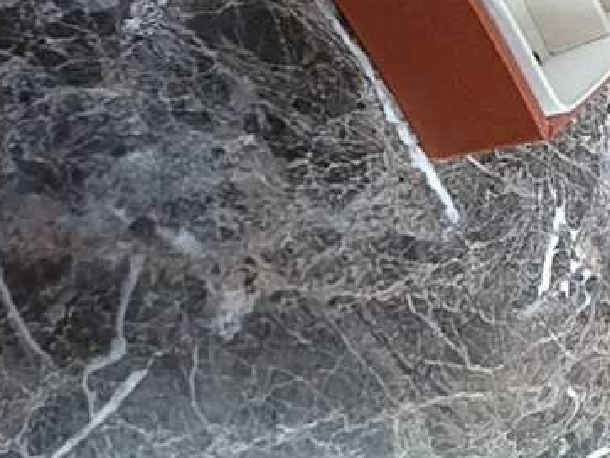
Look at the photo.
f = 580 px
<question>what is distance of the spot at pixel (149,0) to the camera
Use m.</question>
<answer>around 0.166 m</answer>
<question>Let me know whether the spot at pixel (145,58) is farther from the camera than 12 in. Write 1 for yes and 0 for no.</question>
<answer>0</answer>
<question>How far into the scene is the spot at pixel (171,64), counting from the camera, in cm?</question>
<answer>around 16.9 cm</answer>
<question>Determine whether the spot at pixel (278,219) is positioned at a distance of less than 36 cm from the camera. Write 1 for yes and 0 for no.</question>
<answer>1</answer>
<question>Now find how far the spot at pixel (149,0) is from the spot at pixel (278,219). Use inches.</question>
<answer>around 3.2 in</answer>
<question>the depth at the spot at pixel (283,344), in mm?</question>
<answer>around 181 mm</answer>
